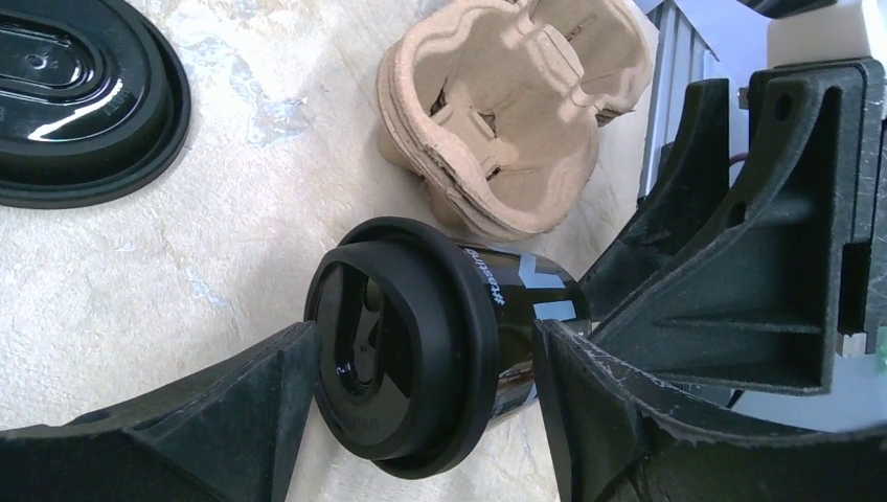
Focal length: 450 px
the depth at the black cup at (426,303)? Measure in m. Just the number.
0.127
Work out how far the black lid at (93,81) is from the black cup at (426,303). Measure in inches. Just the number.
5.3
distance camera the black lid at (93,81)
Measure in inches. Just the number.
5.8
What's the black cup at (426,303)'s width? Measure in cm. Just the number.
8.4
